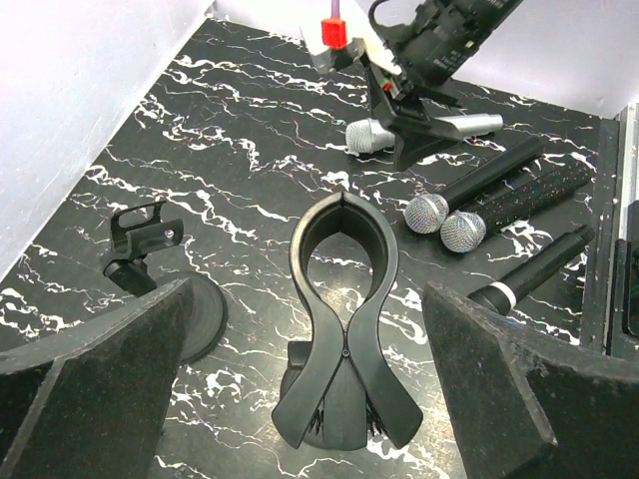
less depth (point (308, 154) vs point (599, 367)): point (599, 367)
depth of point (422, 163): 57.7 cm
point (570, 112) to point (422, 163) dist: 26.8 cm
